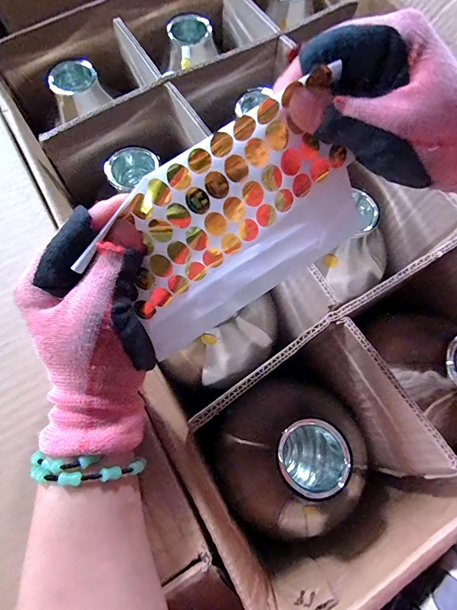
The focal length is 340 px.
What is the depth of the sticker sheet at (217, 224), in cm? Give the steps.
Edges: (134, 303), (349, 161)
Real size ≈ 14.9 cm
Apparent size = √((349 − 134)² + (303 − 161)²) = 258 px
Depth = focal length × real size / apparent size = 340 × 14.9 / 258 = 19.6 cm
